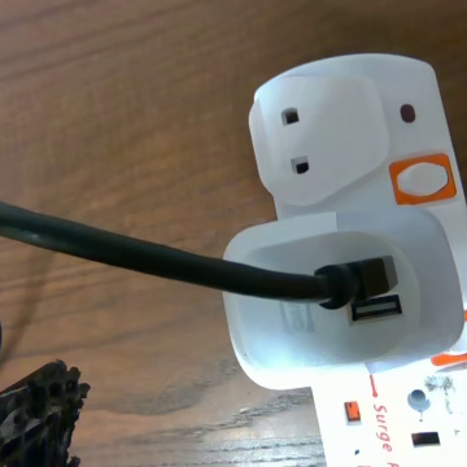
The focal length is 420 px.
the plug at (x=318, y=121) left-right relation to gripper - Right.
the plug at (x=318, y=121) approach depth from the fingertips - 8 cm.
